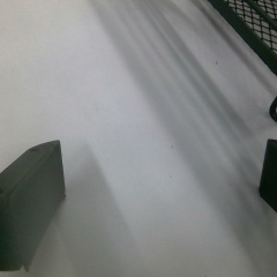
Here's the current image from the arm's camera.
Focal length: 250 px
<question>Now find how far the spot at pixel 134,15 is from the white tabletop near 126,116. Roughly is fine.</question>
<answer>8 cm</answer>
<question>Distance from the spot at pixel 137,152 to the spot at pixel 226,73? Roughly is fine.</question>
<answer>6 cm</answer>
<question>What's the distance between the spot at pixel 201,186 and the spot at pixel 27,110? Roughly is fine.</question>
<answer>9 cm</answer>
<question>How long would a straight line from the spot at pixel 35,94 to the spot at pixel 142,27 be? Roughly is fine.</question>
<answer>7 cm</answer>
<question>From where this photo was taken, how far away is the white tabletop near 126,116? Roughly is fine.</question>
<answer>12 cm</answer>
